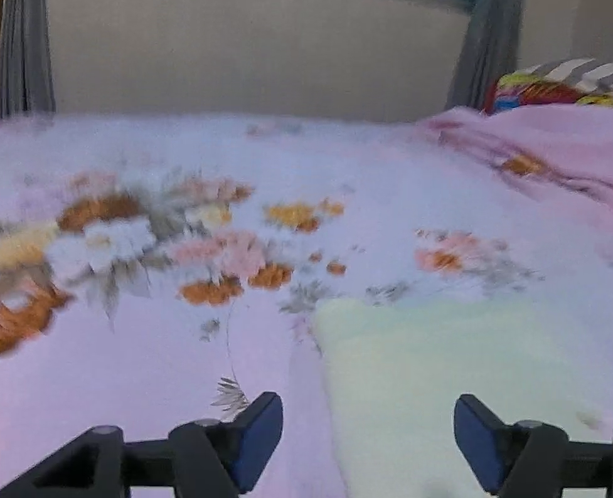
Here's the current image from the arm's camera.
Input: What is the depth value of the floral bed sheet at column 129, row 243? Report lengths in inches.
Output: 19.9
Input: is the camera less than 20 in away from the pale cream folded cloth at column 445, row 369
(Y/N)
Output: Y
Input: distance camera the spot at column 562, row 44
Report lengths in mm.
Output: 1672
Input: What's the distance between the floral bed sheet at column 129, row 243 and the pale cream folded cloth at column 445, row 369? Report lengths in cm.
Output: 36.4
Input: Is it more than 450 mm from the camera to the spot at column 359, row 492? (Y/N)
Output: N
